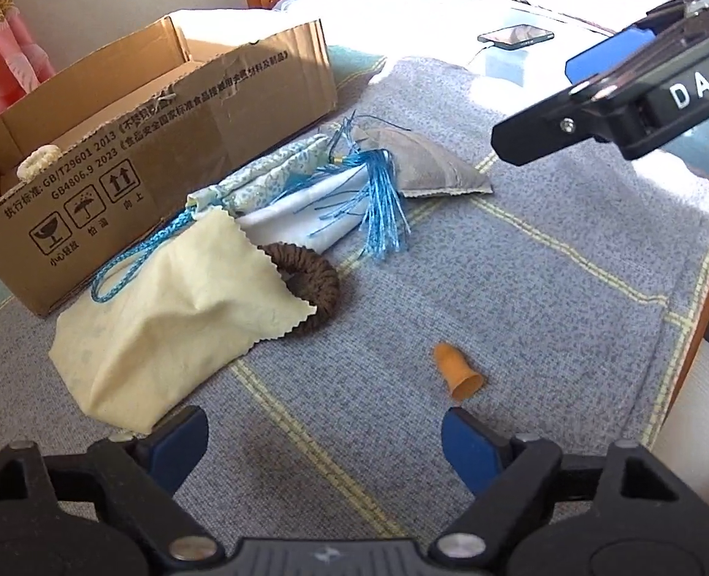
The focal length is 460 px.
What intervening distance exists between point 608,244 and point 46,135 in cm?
47.4

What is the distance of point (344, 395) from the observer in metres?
0.176

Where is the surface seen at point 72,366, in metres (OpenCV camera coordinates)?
(-0.136, 0.037, 0.188)

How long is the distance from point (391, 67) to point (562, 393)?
0.305m

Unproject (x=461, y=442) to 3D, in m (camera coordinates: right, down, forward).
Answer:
(0.030, 0.043, 0.120)

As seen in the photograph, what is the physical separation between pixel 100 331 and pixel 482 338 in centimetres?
17.5

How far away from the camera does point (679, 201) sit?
22.2 cm

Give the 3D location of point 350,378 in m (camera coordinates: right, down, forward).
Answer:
(-0.001, 0.036, 0.180)

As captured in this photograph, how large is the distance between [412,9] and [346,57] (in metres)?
0.595

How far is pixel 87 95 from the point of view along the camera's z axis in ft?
1.220

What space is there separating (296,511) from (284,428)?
34 mm

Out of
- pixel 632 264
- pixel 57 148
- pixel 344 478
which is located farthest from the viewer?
pixel 57 148

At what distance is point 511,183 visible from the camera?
0.248 metres

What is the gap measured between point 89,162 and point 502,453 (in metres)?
0.224

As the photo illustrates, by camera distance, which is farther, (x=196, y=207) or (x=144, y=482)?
(x=196, y=207)

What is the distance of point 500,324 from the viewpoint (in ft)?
0.614

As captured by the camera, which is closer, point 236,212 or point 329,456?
point 329,456

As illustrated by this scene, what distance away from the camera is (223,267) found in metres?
0.179

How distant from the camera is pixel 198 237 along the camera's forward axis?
0.601 feet

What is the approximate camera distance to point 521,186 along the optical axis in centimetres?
24.6

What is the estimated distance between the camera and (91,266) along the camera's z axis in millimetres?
231

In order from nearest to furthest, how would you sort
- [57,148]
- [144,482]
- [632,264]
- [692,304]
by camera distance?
[144,482] < [692,304] < [632,264] < [57,148]

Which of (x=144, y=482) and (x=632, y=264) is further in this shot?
(x=632, y=264)
